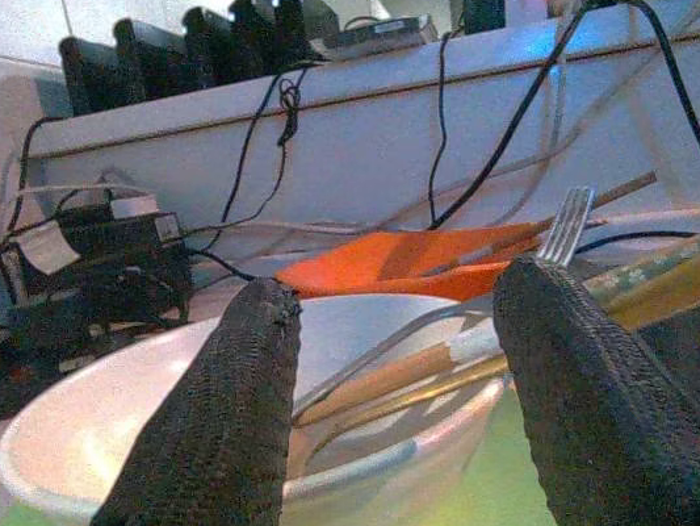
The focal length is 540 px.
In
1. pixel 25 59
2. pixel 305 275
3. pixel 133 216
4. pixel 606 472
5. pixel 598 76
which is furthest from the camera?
pixel 25 59

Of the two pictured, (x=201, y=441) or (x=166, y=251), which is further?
(x=166, y=251)

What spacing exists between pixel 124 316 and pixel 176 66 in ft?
1.123

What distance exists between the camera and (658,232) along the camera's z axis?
51.0cm

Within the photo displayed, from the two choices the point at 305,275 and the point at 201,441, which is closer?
the point at 201,441

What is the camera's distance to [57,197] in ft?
2.217

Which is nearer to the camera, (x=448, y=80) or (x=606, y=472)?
(x=606, y=472)

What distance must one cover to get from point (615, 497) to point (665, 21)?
20.63 inches

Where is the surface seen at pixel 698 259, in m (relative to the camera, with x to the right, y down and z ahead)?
(0.088, -0.001, 0.131)

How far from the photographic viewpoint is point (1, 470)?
137 mm

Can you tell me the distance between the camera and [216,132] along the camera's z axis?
0.613 m

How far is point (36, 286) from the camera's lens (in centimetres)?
55.7

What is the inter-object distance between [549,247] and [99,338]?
352 mm

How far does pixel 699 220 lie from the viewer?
498mm

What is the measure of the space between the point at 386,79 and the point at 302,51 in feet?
0.385

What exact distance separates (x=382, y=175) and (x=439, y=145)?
0.067 metres

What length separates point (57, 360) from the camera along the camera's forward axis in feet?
1.267

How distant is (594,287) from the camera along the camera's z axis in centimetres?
14.7

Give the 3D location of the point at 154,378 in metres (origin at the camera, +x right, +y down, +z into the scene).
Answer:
(-0.082, 0.049, 0.224)

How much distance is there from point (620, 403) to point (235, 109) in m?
0.581

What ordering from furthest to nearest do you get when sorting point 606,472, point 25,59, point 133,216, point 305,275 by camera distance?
point 25,59, point 133,216, point 305,275, point 606,472

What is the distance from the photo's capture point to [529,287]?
0.091m

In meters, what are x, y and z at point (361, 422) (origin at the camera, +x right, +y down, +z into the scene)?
(0.004, 0.053, 0.173)
